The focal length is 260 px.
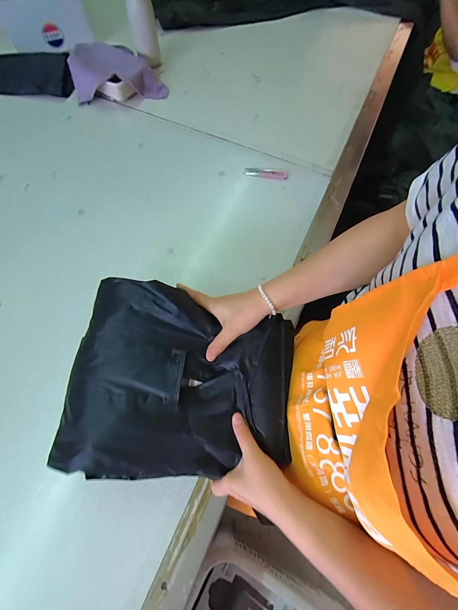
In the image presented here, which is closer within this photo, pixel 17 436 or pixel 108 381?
pixel 108 381

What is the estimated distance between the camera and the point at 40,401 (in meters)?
0.444

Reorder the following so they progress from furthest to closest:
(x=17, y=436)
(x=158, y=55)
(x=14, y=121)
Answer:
(x=158, y=55) → (x=14, y=121) → (x=17, y=436)

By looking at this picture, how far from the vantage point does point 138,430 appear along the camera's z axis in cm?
31.7

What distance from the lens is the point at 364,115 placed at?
2.341 ft

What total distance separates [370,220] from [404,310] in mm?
189

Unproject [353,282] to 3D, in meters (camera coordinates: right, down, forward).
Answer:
(0.164, -0.030, 0.345)

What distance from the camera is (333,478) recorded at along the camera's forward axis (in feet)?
0.927

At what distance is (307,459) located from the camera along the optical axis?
300 mm

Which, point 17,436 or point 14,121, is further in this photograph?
point 14,121

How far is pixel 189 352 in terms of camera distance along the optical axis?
364 mm

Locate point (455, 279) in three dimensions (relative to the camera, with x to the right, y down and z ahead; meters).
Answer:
(0.144, -0.016, 0.166)

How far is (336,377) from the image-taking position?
25.1 cm

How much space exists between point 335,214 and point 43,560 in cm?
76.6

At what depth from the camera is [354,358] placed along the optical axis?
0.770 ft

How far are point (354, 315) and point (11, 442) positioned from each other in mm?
525

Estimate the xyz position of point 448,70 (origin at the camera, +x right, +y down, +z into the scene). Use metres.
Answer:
(1.015, -1.088, 1.210)

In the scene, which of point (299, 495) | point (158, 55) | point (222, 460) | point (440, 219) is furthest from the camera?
point (158, 55)

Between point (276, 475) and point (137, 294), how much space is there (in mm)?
289

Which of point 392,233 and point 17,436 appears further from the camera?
point 17,436

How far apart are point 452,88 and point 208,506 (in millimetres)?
1886

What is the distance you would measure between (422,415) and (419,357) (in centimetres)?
3.9

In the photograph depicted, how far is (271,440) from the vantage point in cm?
32.7
